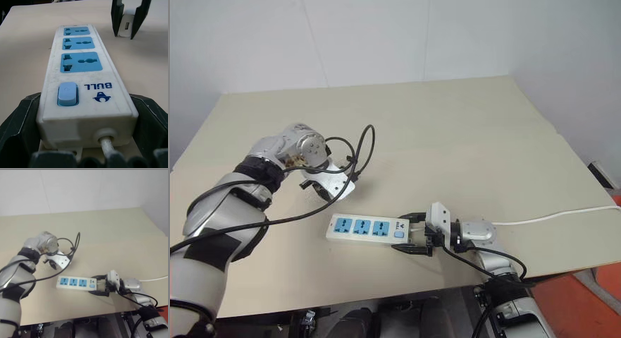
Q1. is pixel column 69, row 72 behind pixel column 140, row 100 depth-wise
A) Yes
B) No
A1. A) Yes

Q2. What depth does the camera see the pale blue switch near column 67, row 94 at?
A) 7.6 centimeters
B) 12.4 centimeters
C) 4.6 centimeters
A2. A) 7.6 centimeters

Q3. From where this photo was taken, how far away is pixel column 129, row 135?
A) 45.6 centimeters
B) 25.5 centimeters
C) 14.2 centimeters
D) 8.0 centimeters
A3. D) 8.0 centimeters

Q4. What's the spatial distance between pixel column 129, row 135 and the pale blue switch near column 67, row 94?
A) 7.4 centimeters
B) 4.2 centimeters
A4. B) 4.2 centimeters

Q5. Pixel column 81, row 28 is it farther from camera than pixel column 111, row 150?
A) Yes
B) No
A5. A) Yes

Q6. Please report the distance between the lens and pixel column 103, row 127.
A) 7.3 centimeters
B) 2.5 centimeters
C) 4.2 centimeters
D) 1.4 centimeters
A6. A) 7.3 centimeters

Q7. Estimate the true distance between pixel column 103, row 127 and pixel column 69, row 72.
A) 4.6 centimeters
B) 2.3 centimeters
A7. A) 4.6 centimeters

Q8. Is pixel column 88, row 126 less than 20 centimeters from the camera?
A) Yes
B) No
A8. A) Yes

